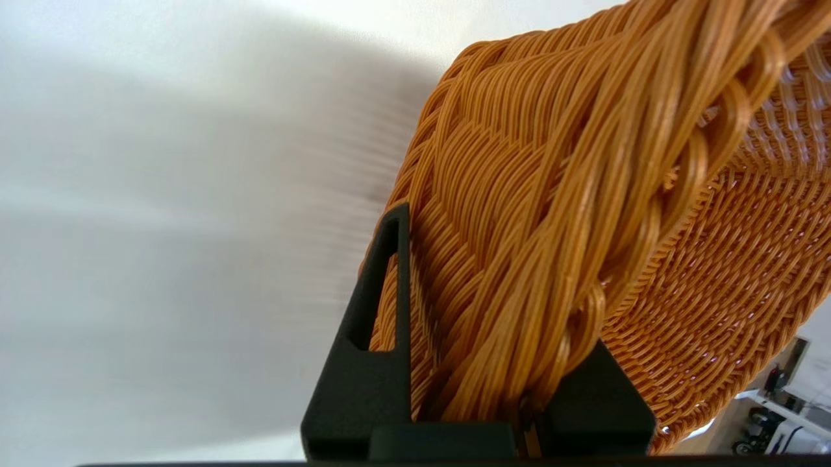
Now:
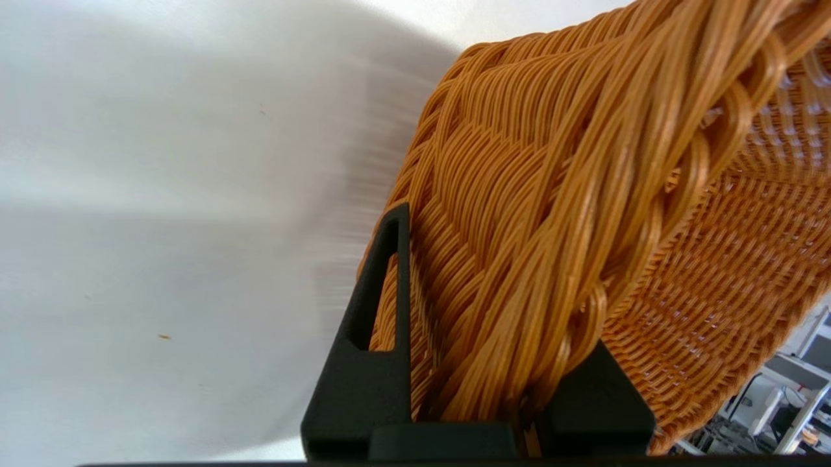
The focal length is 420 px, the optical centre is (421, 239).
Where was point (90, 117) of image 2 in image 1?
[279, 224]
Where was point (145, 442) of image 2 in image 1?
[277, 446]
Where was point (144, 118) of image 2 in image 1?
[307, 221]
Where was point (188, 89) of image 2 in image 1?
[333, 201]
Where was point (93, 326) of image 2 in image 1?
[259, 359]
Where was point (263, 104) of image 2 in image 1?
[375, 206]
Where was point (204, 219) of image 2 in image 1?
[332, 284]
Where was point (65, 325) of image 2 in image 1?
[245, 358]
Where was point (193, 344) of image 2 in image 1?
[315, 373]
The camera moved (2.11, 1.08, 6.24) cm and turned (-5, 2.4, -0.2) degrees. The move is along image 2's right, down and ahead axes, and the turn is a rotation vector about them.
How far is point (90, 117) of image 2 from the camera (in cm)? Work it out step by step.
Match in image 1: (279, 224)
Lens distortion: small
With the camera's turn undone = (279, 224) rotated by (5, -2.4, 0.2) degrees = (258, 186)
Parallax in x = 258 - 90 = 168 px
Pixels from centre = 258 - 421 = -163 px
Depth = (focal length * move right - pixels from centre * move ahead) / parallax = (420 * 2.11 - (-163) * 6.24) / 168 = (886.2 - (-1017.12)) / 168 = 1903.32 / 168 = 11.3 cm
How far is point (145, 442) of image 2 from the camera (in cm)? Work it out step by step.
Match in image 1: (277, 446)
Lens distortion: small
With the camera's turn undone = (277, 446) rotated by (5, -2.4, 0.2) degrees = (262, 404)
Parallax in x = 262 - 145 = 117 px
Pixels from centre = 262 - 421 = -159 px
Depth = (focal length * move right - pixels from centre * move ahead) / parallax = (420 * 2.11 - (-159) * 6.24) / 117 = (886.2 - (-992.16)) / 117 = 1878.36 / 117 = 16.1 cm
